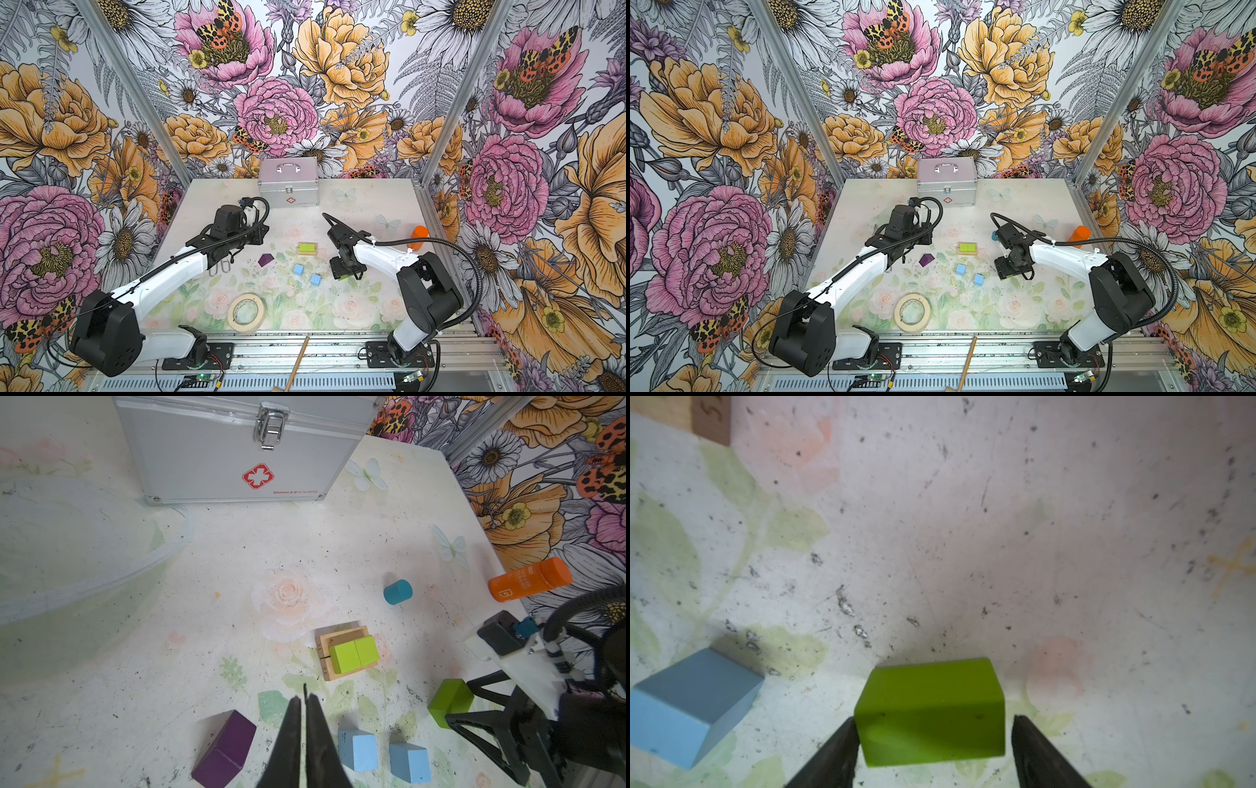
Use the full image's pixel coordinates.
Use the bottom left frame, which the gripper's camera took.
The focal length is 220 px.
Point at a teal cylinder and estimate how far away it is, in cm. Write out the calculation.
Pixel: (398, 592)
Edge pixels: (385, 598), (410, 586)
Apparent span = sqrt((410 - 385)^2 + (598 - 586)^2) = 28 px
True span ≈ 4.2 cm
Depth = focal length * true span / apparent span = 220 * 4.2 / 28 = 33.0 cm
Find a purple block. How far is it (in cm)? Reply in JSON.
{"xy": [225, 749], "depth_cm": 18.7}
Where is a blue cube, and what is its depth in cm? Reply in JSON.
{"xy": [358, 749], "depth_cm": 22.9}
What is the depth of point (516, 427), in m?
0.55
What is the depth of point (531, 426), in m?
0.53
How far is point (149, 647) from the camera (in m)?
0.21
